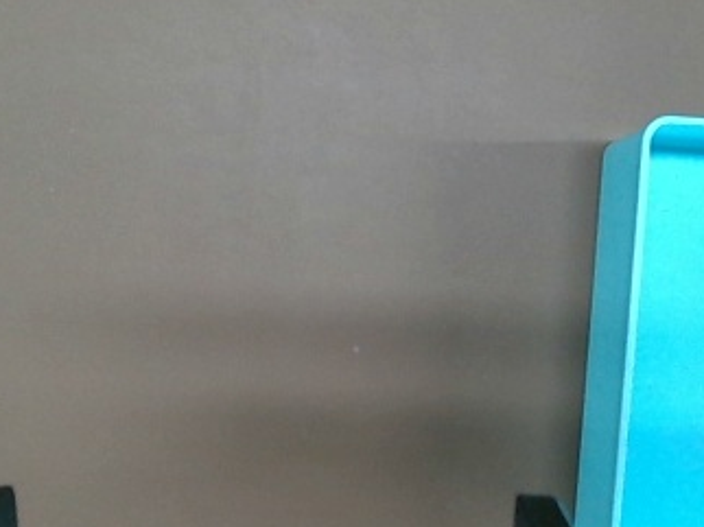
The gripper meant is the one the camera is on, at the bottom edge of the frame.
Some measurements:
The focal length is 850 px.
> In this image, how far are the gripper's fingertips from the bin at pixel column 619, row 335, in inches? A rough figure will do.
14 in
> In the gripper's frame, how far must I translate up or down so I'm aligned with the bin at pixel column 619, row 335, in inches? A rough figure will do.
down by 2 in
